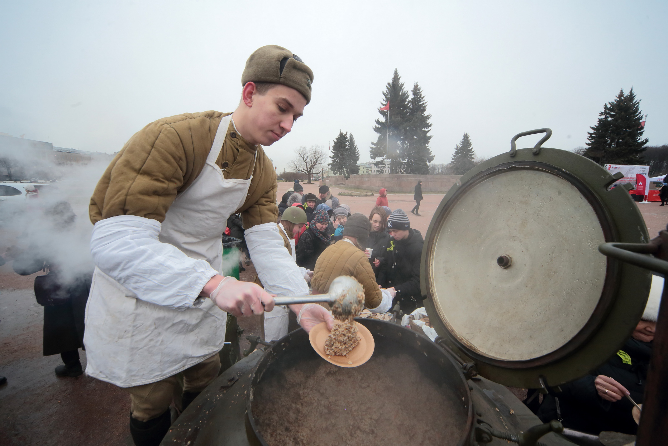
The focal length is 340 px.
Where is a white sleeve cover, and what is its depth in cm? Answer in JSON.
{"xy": [147, 262], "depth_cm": 80.1}
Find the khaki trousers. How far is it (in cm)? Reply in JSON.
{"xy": [171, 388], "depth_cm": 108.0}
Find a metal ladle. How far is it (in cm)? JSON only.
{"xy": [334, 296], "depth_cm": 94.9}
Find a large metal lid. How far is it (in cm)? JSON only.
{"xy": [533, 268], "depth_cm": 83.7}
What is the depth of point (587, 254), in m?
0.74
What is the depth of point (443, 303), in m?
1.00
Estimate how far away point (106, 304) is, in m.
0.94
